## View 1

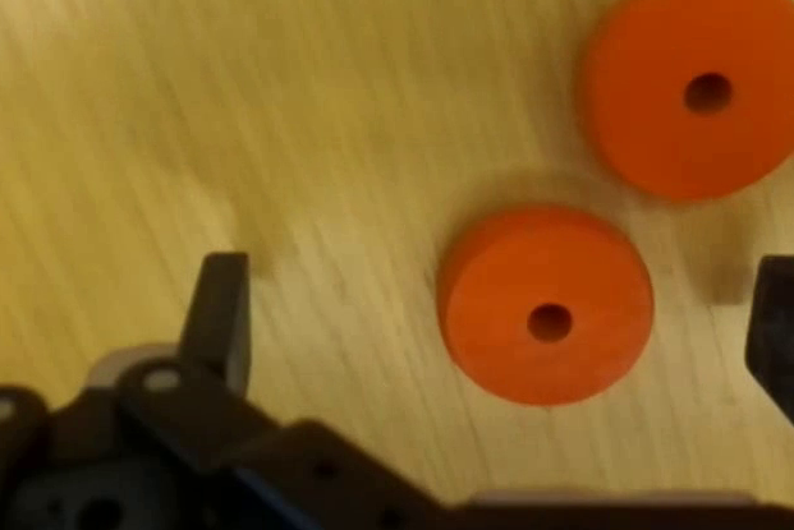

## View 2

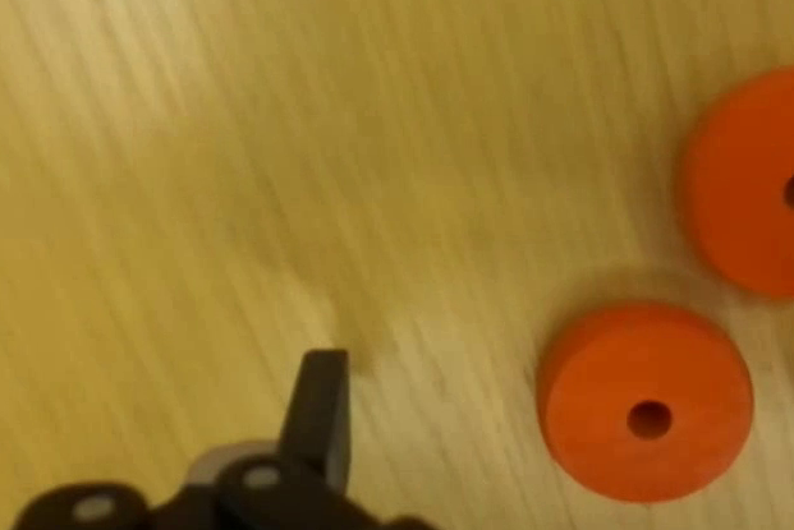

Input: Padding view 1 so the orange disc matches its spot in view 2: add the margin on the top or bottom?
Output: Top.
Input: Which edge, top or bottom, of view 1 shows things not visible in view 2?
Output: Bottom.
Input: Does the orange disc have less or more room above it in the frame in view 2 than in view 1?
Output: More.
